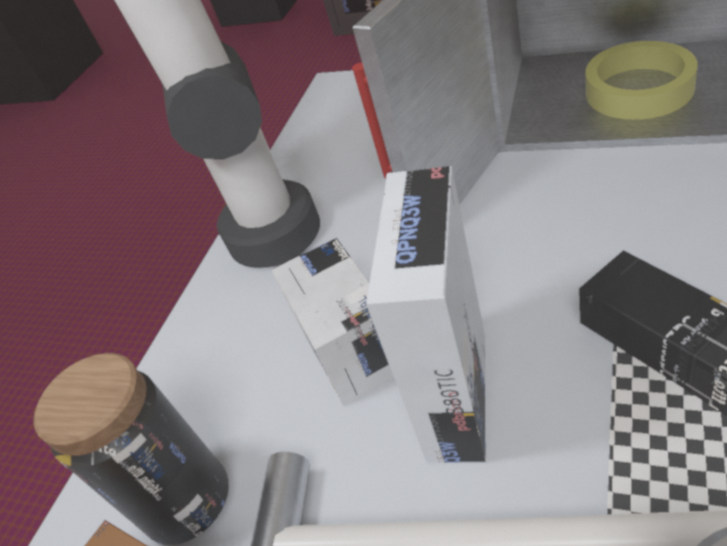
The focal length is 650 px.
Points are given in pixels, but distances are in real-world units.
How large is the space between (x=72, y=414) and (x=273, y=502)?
0.407 ft

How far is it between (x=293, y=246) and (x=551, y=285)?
0.220m

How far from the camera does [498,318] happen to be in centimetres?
47.6

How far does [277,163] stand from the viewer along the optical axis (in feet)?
2.279

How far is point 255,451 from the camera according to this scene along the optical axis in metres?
0.451

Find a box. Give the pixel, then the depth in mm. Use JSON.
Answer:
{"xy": [335, 318], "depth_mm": 424}

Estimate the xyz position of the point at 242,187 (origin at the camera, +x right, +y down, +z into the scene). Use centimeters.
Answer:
(-9.9, -7.0, 53.7)

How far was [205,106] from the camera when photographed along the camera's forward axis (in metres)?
0.473

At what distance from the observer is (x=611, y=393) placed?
41.2cm

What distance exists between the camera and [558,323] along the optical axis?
0.460 meters

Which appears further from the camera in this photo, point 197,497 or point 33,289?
point 33,289

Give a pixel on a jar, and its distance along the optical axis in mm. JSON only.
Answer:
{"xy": [132, 448], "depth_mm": 347}

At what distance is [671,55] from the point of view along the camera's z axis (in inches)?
23.81

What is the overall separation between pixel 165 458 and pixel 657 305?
0.305m

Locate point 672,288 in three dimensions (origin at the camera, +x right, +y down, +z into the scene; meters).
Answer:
(0.196, 0.010, 0.407)

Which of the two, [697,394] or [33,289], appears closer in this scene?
[697,394]

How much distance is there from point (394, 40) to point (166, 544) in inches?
13.90

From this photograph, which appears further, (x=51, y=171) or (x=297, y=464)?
(x=51, y=171)

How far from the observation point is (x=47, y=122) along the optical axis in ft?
8.427
